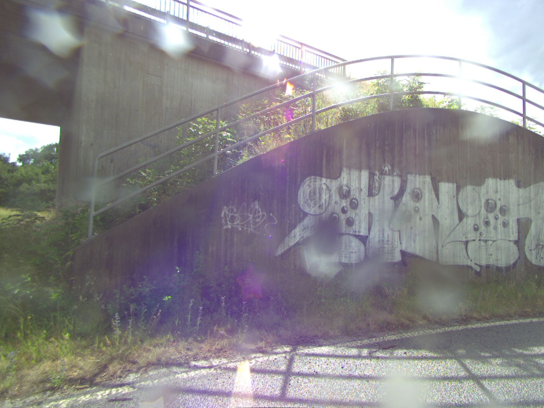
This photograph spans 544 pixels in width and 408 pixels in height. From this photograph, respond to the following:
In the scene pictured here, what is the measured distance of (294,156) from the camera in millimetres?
6325

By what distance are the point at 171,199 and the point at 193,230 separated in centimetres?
59

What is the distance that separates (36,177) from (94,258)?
2416 inches

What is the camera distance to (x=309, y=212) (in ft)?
20.9

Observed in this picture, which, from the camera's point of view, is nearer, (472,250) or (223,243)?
(223,243)

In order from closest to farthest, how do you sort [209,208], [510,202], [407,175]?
[209,208]
[407,175]
[510,202]

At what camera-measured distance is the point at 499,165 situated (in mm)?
7652

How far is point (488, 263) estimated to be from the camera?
24.3 feet

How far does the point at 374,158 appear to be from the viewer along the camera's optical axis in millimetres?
6854

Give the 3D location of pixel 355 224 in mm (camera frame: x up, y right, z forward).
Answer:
(-399, 1669, 6699)

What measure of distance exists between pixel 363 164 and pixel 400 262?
6.94 feet

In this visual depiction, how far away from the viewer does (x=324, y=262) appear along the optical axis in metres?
6.43

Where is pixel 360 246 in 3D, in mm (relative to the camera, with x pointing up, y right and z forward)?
(-824, 1782, 6678)

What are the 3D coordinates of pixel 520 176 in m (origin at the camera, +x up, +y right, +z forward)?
(0.60, 5.77, 7.72)

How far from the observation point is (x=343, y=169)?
6682 millimetres

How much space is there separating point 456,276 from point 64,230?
7769 mm

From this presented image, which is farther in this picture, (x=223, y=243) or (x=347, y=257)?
(x=347, y=257)

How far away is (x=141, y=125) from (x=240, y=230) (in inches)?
211

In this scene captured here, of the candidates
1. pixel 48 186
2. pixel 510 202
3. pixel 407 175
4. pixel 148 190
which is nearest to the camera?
pixel 148 190

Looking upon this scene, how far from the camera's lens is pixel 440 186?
7329mm

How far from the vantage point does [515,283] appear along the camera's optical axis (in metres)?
6.80

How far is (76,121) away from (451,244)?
9406mm

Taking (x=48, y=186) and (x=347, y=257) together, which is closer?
(x=347, y=257)
